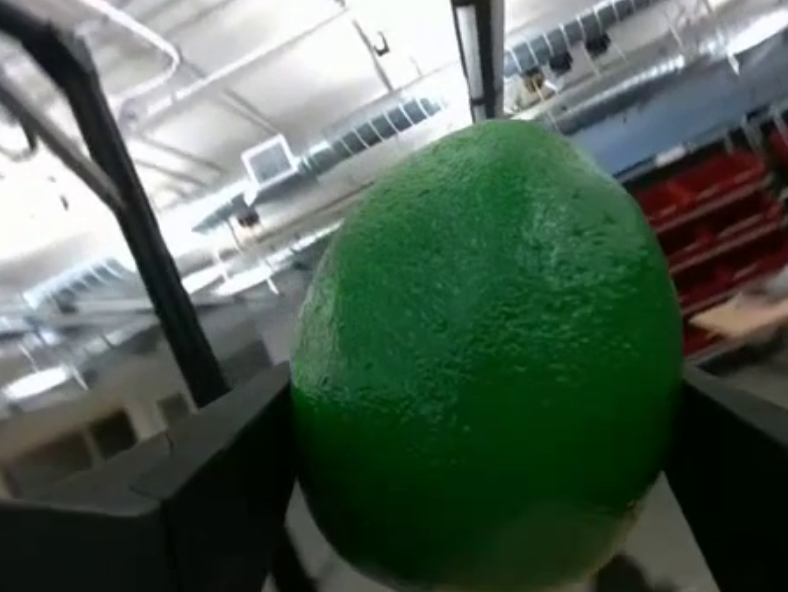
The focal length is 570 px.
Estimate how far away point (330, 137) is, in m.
4.14
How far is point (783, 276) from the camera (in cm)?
260.2
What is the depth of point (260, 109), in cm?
379.1
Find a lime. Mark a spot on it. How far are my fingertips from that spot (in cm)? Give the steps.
Where the fingertips would meet: at (473, 381), depth ≈ 10.9 cm
Lime: at (487, 352), depth ≈ 7.7 cm
Ahead = object depth - fingertip depth = 7.7 - 10.9 = -3.2 cm
Right of the fingertips ≈ -0.1 cm
Down from the fingertips ≈ -0.9 cm
Distance = √(ahead² + right² + down²) = √((-3.2)² + (-0.1)² + (-0.9)²) = 3.3 cm
